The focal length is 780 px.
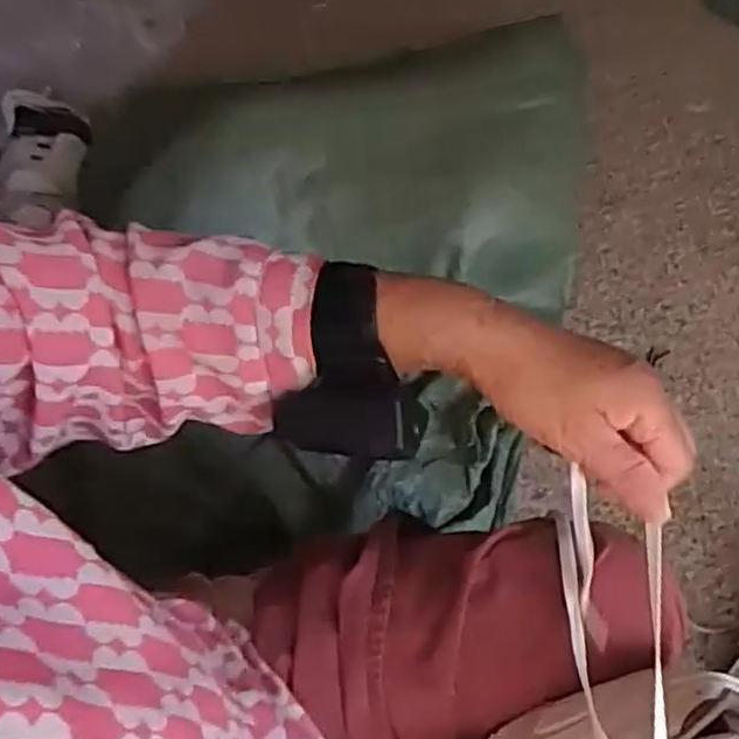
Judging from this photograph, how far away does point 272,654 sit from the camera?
423 mm

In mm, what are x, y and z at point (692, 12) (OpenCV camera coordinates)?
(601, -658, 1372)

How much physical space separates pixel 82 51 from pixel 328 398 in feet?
4.510

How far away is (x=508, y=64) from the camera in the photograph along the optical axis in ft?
3.399

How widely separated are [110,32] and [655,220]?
102.7cm

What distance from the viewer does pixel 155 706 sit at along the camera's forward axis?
0.293 metres

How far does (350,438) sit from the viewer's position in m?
0.372

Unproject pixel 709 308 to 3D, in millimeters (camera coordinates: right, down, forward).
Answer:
(486, -86, 1039)

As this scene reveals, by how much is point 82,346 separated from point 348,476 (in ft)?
1.699

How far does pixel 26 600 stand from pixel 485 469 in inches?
26.05

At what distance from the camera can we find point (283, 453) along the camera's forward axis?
2.814ft

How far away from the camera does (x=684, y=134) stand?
3.972ft

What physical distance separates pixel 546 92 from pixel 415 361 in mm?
746

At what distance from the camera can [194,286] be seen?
372 mm

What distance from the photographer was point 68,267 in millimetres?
359

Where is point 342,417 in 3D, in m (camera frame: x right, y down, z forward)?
(-0.009, 0.023, 0.372)

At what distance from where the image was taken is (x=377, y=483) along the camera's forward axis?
855 mm
